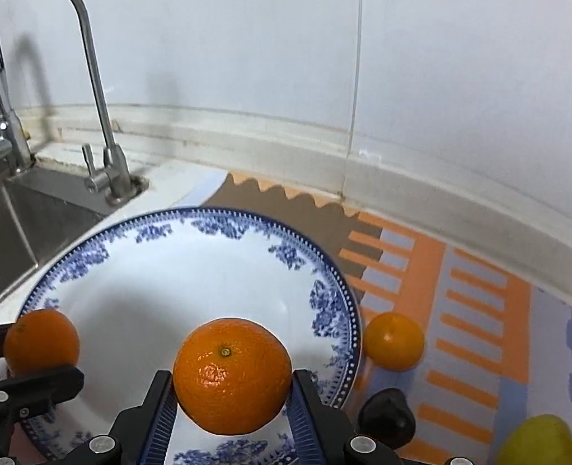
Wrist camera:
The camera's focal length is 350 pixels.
Tell me if the point at (242, 264) is beyond 40 cm from the camera. Answer yes or no.
=> no
Tell me if the point at (91, 172) is beyond 60 cm from the camera. Answer yes or no.
=> no
Tell me if the point at (140, 33) is beyond 50 cm from the camera. Answer yes or no.
=> no
Tell me if the point at (287, 41) is beyond 10 cm from the camera. Answer yes or no.
=> yes
Tell me if the point at (144, 386) is beyond 30 cm from the camera. Answer yes or no.
=> no
Tell me if the point at (483, 194) is beyond 60 cm from the camera. Answer yes or no.
=> no
